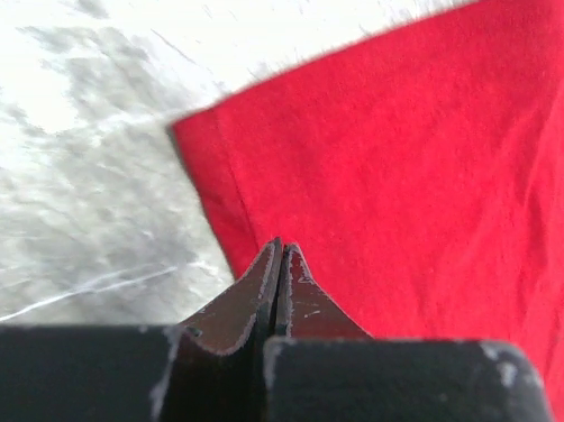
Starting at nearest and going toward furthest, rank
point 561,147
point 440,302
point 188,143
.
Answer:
1. point 188,143
2. point 440,302
3. point 561,147

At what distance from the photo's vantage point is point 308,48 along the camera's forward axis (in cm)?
23.2

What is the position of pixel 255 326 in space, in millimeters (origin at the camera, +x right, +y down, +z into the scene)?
(-5, 21, 80)

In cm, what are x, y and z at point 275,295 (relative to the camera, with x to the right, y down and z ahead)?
(-0.1, 1.9, 10.1)

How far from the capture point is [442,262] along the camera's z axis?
0.338 metres

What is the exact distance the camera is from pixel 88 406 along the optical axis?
0.102 feet

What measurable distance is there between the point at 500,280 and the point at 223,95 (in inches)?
12.93

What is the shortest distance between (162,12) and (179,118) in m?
0.044

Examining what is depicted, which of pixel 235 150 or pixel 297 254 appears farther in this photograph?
pixel 235 150

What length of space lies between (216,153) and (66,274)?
81 millimetres

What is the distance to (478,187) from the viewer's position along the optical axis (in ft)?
1.152

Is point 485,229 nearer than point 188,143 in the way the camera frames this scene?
No

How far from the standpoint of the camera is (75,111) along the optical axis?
17.1 centimetres

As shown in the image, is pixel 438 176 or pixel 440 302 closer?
pixel 438 176

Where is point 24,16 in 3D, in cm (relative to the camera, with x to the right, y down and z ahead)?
(-9.1, -6.9, 15.6)

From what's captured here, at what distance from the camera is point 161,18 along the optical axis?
18.4 cm

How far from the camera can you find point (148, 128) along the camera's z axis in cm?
18.9

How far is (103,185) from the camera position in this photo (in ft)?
0.596

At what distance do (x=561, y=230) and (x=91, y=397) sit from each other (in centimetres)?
54.6

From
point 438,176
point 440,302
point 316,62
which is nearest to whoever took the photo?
point 316,62

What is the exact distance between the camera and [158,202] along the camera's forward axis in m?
0.197

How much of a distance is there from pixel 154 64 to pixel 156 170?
4.5 cm

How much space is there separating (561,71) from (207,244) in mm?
321
